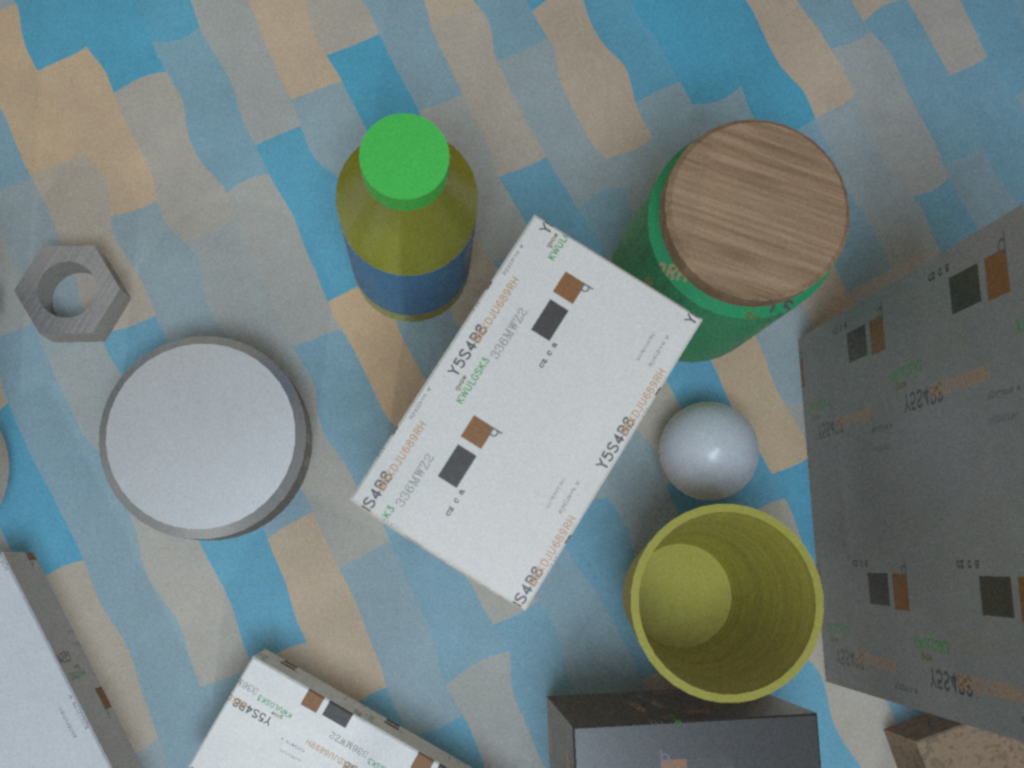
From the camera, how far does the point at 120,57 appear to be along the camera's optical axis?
1.787 feet

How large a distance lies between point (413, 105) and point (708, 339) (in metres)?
0.182

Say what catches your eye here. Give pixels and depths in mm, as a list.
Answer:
- nut (49, 277): 515 mm
- can (205, 439): 487 mm

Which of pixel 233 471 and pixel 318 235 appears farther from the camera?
pixel 318 235

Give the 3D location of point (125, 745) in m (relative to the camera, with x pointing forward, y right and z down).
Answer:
(0.492, -0.161, 0.151)

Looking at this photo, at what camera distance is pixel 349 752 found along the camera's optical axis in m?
0.469

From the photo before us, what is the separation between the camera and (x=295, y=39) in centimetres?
55.2

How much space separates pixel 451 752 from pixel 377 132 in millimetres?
269

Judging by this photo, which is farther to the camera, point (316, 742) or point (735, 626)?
point (735, 626)

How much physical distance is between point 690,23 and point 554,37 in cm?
6.6

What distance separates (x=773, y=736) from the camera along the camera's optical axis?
0.425 meters

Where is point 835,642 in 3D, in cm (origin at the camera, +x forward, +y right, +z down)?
(50.9, 13.9, 11.1)

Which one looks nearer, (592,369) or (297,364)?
(592,369)

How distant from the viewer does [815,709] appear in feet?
1.714

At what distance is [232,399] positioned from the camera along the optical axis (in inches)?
19.30

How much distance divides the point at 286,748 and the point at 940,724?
0.893 feet

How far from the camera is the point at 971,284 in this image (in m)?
0.372

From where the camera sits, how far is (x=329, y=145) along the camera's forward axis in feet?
1.789
